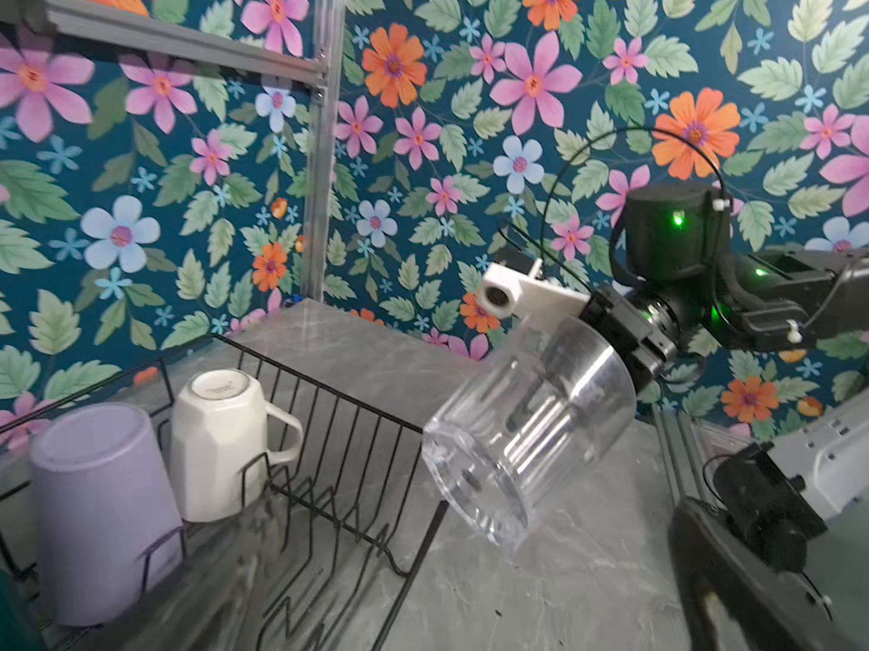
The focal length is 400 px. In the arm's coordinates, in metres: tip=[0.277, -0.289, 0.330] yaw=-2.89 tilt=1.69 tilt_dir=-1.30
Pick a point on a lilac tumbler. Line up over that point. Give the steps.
Lilac tumbler: at (103, 497)
Going straight down, the gripper lands: below the image
Offset right in the image ≈ -0.212 m
Offset up in the image ≈ 0.139 m
Image right, in the arm's axes = (cos(yaw), sin(yaw)) = (cos(-2.89), sin(-2.89)) = (-0.969, -0.249)
Image up, in the arm's axes = (-sin(yaw), cos(yaw)) = (0.249, -0.969)
Move = offset right × image right + offset up × image up = -0.212 × (-0.969, -0.249) + 0.139 × (0.249, -0.969) = (0.240, -0.082) m
Goal = tip + move = (0.277, -0.289) + (0.240, -0.082) = (0.517, -0.371) m
Distance to move = √(0.240² + (-0.082)²) = 0.254 m
Lined up to begin with (within 0.02 m)? 0.254 ≥ 0.02, so no
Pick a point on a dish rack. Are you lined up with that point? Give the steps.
Dish rack: at (339, 494)
Going straight down, the gripper lands: below the image
Offset right in the image ≈ -0.092 m
Offset up in the image ≈ 0.288 m
Image right, in the arm's axes = (cos(yaw), sin(yaw)) = (cos(-2.89), sin(-2.89)) = (-0.969, -0.249)
Image up, in the arm's axes = (-sin(yaw), cos(yaw)) = (0.249, -0.969)
Move = offset right × image right + offset up × image up = -0.092 × (-0.969, -0.249) + 0.288 × (0.249, -0.969) = (0.161, -0.256) m
Goal = tip + move = (0.277, -0.289) + (0.161, -0.256) = (0.438, -0.545) m
Distance to move = √(0.161² + (-0.256)²) = 0.302 m
Lined up (within 0.02 m)? 0.302 ≥ 0.02, so no
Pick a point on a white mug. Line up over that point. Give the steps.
White mug: at (223, 409)
Going straight down, the gripper lands: below the image
Offset right in the image ≈ -0.183 m
Offset up in the image ≈ 0.227 m
Image right, in the arm's axes = (cos(yaw), sin(yaw)) = (cos(-2.89), sin(-2.89)) = (-0.969, -0.249)
Image up, in the arm's axes = (-sin(yaw), cos(yaw)) = (0.249, -0.969)
Move = offset right × image right + offset up × image up = -0.183 × (-0.969, -0.249) + 0.227 × (0.249, -0.969) = (0.234, -0.174) m
Goal = tip + move = (0.277, -0.289) + (0.234, -0.174) = (0.511, -0.463) m
Distance to move = √(0.234² + (-0.174)²) = 0.292 m
Lined up to begin with (within 0.02 m)? 0.292 ≥ 0.02, so no
